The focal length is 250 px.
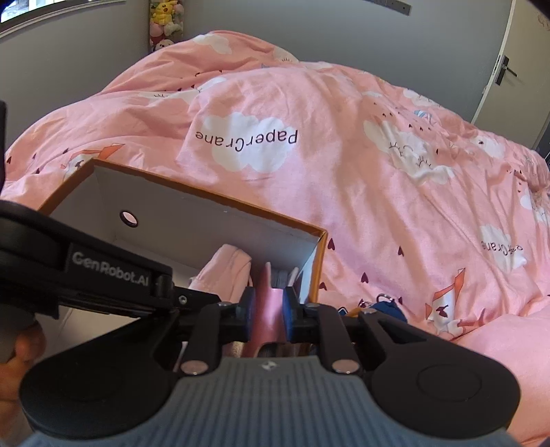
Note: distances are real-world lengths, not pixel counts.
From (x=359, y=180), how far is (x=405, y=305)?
0.184m

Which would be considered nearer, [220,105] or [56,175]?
[56,175]

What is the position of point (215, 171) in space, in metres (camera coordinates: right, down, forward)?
(-0.078, -0.086, 0.354)

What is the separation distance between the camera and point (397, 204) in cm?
35.4

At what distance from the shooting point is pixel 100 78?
3.882 ft

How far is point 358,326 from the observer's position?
86 millimetres

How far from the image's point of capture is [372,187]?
35.5 centimetres

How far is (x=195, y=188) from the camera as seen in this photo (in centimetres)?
19.1

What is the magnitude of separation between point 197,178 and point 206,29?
6.035 feet

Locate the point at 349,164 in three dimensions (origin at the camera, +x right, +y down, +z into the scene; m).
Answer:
(0.117, -0.100, 0.359)

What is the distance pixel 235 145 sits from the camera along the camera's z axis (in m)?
0.397

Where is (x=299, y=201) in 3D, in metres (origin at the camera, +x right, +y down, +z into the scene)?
(0.039, -0.041, 0.341)

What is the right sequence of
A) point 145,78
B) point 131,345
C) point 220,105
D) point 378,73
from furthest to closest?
point 378,73, point 145,78, point 220,105, point 131,345

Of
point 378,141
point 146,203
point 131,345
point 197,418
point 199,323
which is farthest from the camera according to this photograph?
point 378,141

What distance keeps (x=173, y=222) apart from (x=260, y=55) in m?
0.802

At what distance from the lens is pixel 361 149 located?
1.338 feet

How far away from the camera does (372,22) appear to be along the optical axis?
1.185 metres

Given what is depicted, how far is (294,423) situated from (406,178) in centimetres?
42.7

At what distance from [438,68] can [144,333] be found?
2072 mm

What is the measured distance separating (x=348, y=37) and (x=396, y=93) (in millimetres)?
949

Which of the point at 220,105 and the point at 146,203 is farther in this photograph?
the point at 220,105

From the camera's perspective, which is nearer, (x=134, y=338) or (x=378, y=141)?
(x=134, y=338)

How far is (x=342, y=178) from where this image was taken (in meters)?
0.337
